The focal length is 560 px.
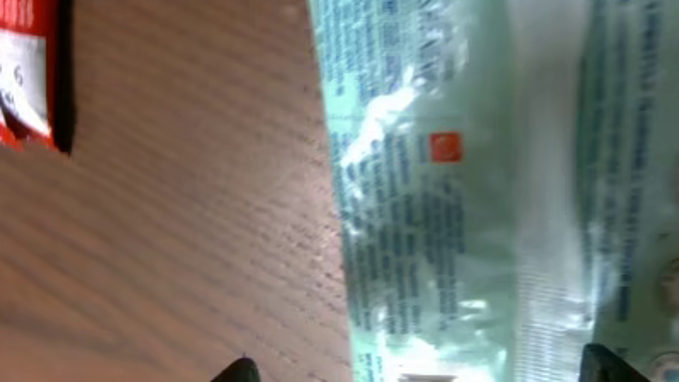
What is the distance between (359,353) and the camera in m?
0.113

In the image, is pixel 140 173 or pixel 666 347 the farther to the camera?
pixel 140 173

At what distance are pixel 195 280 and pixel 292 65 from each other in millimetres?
67

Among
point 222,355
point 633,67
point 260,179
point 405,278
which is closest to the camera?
point 633,67

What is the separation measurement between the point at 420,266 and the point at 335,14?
0.151ft

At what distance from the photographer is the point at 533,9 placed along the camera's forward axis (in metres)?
0.077

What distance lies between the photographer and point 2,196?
0.172m

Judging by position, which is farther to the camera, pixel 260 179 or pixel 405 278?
pixel 260 179

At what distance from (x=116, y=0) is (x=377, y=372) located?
0.335 feet

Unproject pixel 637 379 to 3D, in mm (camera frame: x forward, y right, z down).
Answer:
(75, 43, 27)

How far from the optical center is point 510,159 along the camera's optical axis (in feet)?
0.282

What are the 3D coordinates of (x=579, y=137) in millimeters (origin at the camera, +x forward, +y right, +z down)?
(79, 36, -8)

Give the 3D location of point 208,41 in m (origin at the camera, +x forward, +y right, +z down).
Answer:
(0.128, -0.028, -0.033)

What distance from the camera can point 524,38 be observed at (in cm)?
7.9

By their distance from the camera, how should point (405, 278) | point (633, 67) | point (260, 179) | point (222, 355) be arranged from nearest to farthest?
1. point (633, 67)
2. point (405, 278)
3. point (260, 179)
4. point (222, 355)

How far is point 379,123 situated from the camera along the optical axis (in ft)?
0.307

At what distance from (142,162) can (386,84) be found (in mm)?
81

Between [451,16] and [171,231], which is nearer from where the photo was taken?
[451,16]

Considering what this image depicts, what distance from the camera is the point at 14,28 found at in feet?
0.443

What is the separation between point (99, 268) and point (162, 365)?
0.111ft

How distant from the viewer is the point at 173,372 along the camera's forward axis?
170mm

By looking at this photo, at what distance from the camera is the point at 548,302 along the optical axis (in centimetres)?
9.1
